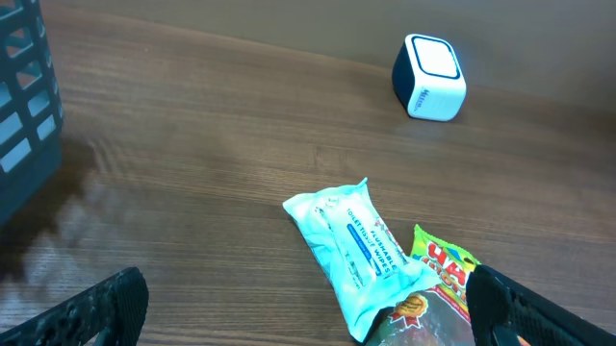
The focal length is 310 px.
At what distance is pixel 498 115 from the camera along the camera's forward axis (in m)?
0.56

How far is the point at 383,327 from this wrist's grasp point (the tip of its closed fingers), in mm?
151

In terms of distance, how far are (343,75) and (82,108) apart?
15.10 inches

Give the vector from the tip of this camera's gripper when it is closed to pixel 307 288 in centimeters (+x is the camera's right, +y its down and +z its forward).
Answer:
(-0.1, 5.8, 15.2)

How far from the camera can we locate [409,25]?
56.0 centimetres

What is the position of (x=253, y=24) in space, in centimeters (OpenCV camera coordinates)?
(-9.9, -26.5, 55.2)

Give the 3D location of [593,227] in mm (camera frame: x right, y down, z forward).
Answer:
(352, 66, 383)

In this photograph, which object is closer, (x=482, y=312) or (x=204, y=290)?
(x=482, y=312)

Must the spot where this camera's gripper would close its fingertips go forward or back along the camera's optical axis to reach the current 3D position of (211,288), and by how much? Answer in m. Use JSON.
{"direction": "forward", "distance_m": 0.136}

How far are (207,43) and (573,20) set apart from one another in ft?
2.14

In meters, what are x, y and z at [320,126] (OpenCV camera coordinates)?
(0.015, -0.063, 0.417)

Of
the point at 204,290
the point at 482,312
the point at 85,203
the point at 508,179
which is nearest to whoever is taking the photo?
the point at 482,312

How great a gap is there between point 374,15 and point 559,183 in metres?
0.39

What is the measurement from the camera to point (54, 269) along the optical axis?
0.22 metres

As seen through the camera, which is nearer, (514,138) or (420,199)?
(420,199)

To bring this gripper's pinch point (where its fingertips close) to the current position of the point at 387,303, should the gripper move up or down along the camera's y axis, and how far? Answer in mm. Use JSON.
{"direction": "down", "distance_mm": 56}

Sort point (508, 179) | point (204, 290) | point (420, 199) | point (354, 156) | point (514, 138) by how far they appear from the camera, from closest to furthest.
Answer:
point (204, 290)
point (420, 199)
point (354, 156)
point (508, 179)
point (514, 138)

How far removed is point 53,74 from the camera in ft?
0.77

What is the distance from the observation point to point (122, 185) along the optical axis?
0.28m

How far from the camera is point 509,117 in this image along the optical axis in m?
0.56

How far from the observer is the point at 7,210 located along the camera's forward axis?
22.4 cm

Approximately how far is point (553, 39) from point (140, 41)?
2.408 ft

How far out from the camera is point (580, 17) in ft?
1.82

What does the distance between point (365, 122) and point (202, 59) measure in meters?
0.27

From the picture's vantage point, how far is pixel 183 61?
1.531 ft

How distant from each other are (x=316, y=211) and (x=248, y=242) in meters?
0.06

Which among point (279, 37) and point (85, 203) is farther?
point (279, 37)
